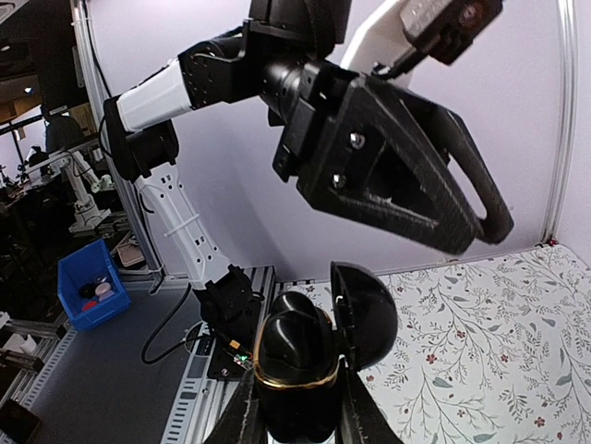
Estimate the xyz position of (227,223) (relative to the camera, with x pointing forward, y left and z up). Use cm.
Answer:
(69.7, 15.5, -0.7)

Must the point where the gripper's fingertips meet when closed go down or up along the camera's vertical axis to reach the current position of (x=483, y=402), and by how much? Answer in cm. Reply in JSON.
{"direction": "down", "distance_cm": 20.9}

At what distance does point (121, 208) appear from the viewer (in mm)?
1215

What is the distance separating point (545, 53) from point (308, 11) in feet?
2.106

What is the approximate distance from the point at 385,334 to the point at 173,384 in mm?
506

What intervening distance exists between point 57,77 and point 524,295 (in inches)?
45.97

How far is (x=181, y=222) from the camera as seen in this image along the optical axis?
43.6 centimetres

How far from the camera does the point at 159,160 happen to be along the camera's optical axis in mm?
414

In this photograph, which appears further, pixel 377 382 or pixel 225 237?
pixel 225 237

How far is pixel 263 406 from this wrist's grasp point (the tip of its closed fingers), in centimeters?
2.5

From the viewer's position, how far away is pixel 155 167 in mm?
419

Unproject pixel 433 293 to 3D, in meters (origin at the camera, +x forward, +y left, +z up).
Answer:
(0.568, -0.269, -0.144)

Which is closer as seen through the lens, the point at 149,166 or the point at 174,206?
the point at 149,166

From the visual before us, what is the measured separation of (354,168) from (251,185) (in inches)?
20.73

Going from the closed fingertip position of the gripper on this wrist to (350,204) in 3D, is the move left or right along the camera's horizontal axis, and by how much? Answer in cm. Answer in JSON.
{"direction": "right", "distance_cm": 2.3}

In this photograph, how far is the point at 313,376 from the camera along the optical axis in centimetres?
6.8

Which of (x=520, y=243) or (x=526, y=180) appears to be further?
(x=520, y=243)

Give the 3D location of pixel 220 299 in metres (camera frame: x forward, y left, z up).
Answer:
(0.456, 0.115, -0.119)

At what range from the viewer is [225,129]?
23.44 inches

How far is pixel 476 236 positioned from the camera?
104 millimetres

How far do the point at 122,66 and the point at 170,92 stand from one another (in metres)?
0.390

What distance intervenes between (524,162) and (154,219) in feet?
2.856

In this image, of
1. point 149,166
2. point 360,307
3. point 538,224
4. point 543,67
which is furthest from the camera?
point 538,224

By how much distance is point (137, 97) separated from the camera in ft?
1.071

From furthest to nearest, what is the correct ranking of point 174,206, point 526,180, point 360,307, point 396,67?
point 526,180
point 174,206
point 396,67
point 360,307

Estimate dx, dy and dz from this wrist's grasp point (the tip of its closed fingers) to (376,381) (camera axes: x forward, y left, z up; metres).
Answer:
(0.333, -0.120, -0.192)

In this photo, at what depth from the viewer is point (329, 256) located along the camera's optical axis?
2.371ft
